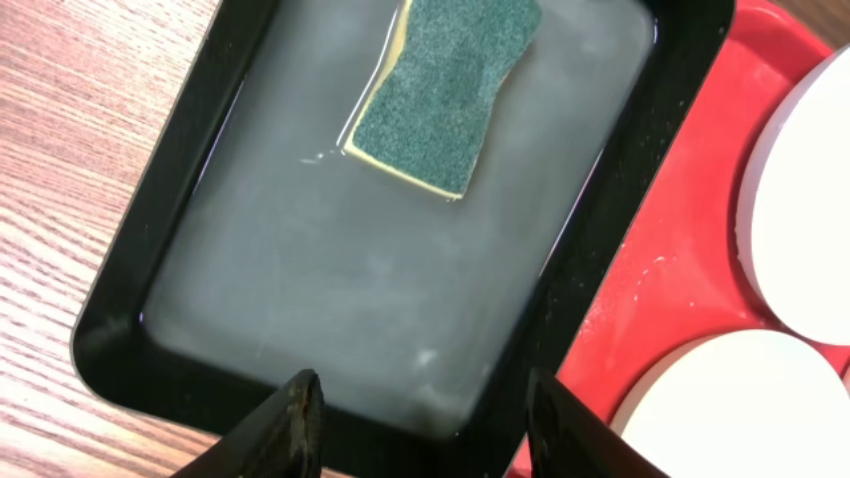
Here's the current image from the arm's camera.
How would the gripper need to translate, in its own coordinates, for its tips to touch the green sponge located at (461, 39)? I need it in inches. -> That's 0.6 in to the right, 2.7 in up and 4.9 in forward.
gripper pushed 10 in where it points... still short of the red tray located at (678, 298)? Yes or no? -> No.
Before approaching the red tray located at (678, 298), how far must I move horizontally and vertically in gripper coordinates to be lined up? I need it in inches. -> To center the red tray located at (678, 298) on the tool axis, the gripper moves 5.8 in to the right and 2.7 in down.
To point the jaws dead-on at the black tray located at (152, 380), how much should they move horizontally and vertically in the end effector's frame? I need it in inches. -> To line the gripper up with the black tray located at (152, 380) in its own frame, it should move 4.4 in to the left and 2.3 in down.
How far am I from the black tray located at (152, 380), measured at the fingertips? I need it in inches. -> The gap is 5.6 in.
